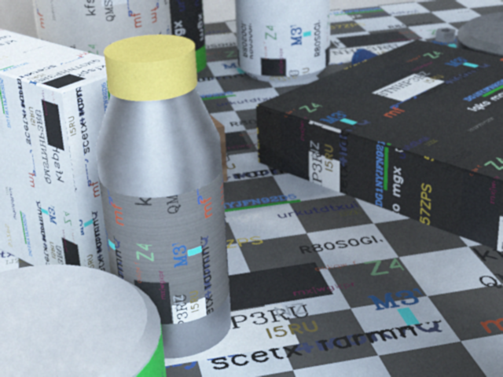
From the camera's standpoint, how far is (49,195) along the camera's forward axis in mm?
373

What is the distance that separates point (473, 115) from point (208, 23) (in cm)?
32.3

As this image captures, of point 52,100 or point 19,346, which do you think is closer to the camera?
point 19,346

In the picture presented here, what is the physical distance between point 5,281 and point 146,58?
3.67 inches

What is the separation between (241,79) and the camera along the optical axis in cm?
60.7

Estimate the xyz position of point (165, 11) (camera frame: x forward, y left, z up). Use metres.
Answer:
(0.526, 0.048, 0.099)

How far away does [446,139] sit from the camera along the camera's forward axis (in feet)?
1.397

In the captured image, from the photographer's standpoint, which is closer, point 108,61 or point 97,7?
point 108,61

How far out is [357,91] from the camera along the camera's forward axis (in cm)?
48.6

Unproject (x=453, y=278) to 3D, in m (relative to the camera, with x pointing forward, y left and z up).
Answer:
(0.380, -0.082, -0.036)

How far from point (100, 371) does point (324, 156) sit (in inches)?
8.13

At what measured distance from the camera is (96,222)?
37.2 cm

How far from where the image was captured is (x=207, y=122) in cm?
31.7

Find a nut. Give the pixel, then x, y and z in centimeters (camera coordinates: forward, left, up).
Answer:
(445, 34), at (65.7, -13.6, 10.8)

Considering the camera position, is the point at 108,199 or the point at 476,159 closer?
the point at 108,199

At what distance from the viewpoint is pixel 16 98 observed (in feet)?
1.192

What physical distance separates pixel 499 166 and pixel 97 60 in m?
0.174

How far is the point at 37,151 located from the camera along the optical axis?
14.44 inches
